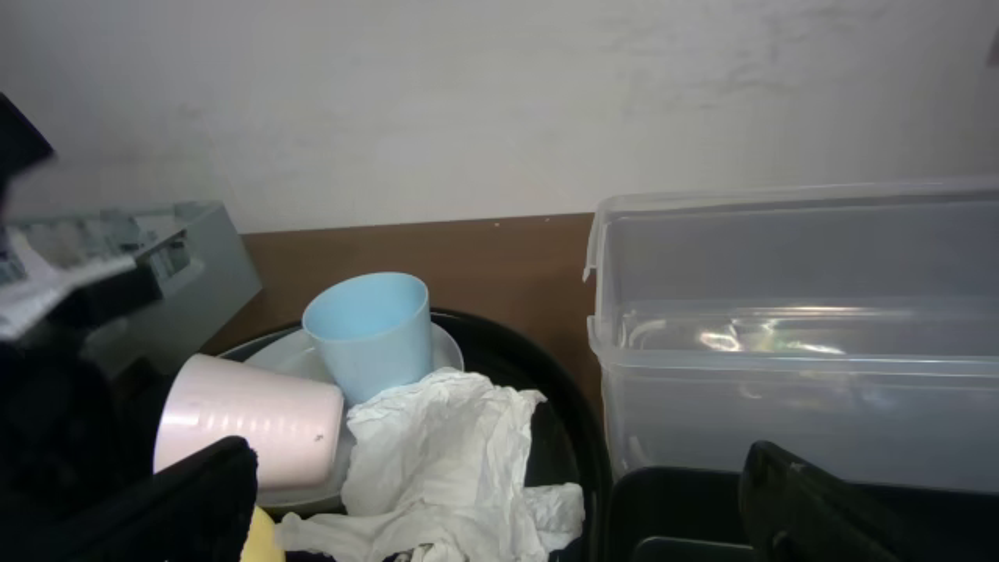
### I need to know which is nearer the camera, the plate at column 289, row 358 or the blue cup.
the blue cup

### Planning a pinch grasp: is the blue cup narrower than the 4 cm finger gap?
nope

